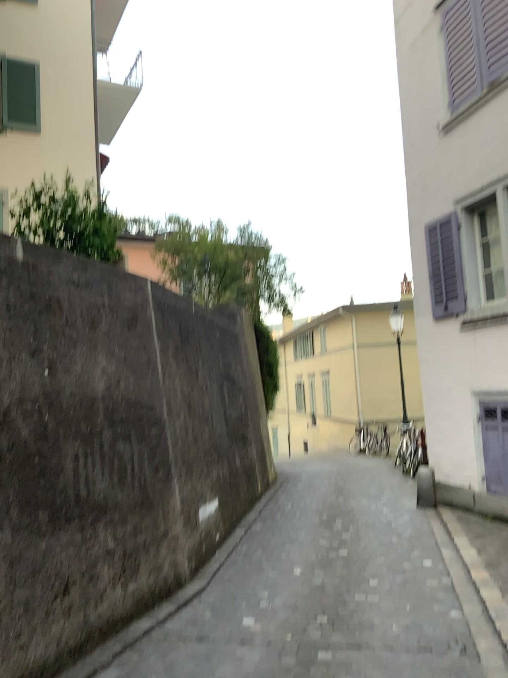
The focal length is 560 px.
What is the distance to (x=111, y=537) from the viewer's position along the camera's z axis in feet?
13.2

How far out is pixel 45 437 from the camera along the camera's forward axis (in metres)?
3.55

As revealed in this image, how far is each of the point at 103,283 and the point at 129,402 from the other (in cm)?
99

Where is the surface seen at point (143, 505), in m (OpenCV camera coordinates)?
(-0.91, 1.37, 4.57)

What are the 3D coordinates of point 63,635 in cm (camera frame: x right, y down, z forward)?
(-115, 179, 338)

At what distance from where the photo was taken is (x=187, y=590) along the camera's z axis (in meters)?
4.74

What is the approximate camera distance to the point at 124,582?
407 centimetres

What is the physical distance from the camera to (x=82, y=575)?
365 cm

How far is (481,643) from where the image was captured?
361 cm

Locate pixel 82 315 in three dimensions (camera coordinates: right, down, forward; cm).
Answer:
(-128, -16, 417)

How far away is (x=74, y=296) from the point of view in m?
4.11

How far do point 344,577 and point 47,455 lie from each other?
2.77 meters

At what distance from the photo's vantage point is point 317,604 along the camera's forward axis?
4.29m

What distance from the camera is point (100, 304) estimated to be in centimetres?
441
